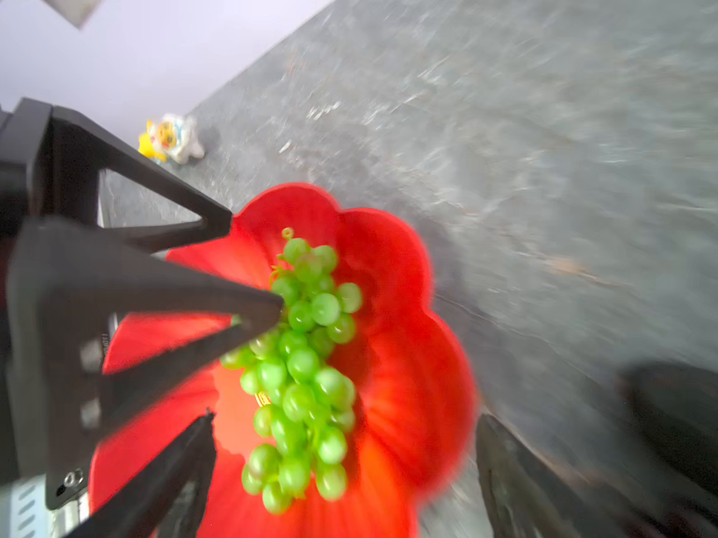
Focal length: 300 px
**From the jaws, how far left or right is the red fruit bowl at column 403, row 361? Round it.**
right: 4 cm

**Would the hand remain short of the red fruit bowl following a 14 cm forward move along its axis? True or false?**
false

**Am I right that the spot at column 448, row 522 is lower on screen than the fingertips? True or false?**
true

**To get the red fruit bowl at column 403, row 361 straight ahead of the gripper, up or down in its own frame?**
down

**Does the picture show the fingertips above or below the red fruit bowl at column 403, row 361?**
below

